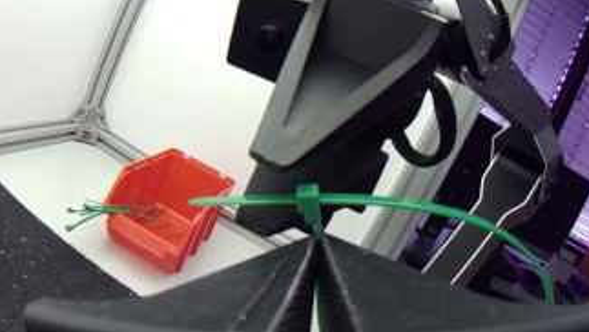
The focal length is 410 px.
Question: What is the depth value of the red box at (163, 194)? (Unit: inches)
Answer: 31.1 inches.

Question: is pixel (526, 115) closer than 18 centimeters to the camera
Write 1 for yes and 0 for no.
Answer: 0

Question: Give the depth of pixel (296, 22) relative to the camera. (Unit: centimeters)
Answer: 18.8 centimeters or so.

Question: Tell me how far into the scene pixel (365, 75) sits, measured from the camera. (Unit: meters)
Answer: It's about 0.138 meters away.

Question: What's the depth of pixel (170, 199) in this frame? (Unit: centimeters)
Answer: Roughly 79.1 centimeters from the viewpoint.

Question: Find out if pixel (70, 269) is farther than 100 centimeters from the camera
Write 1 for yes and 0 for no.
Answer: 0

